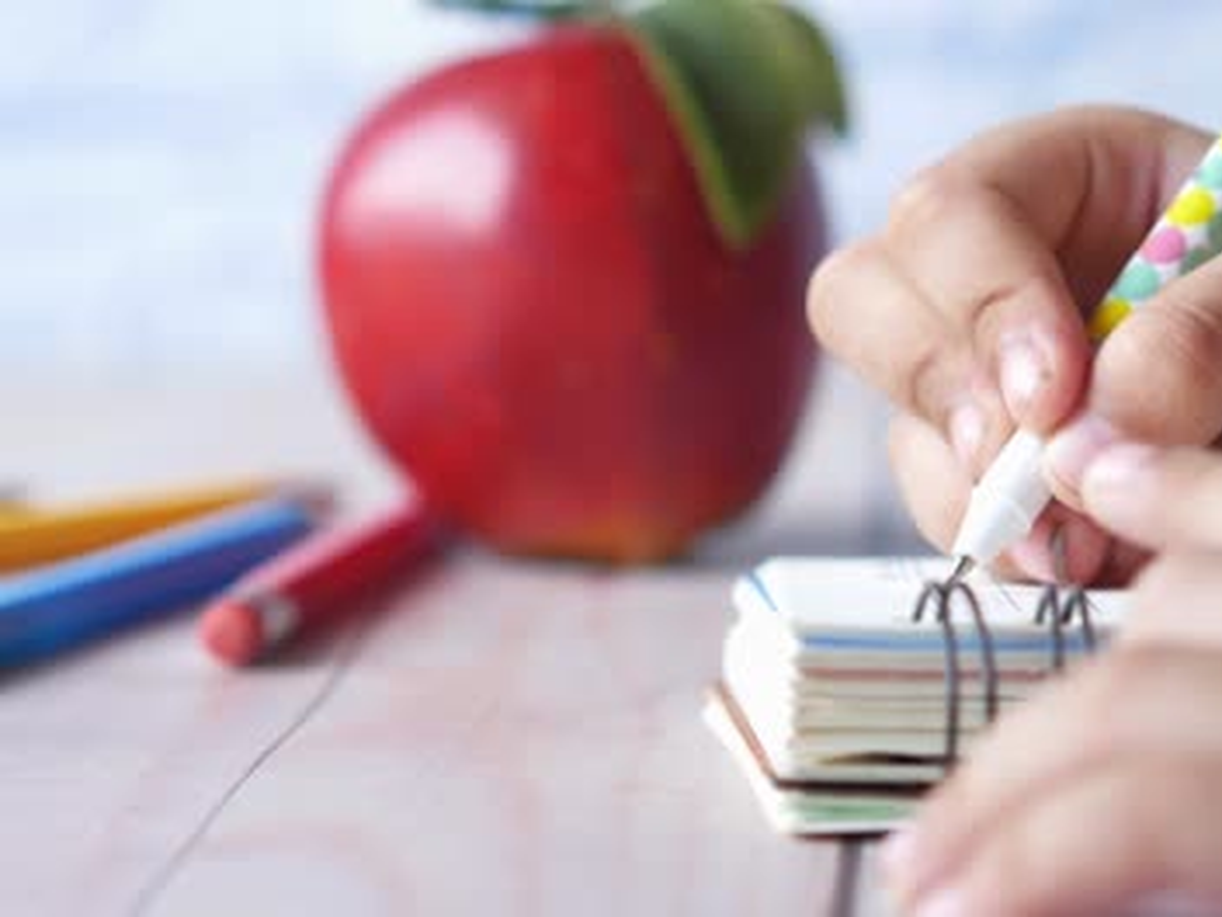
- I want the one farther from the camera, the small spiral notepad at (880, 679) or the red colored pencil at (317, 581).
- The red colored pencil.
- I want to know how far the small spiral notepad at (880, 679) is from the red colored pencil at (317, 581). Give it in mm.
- 168 mm.
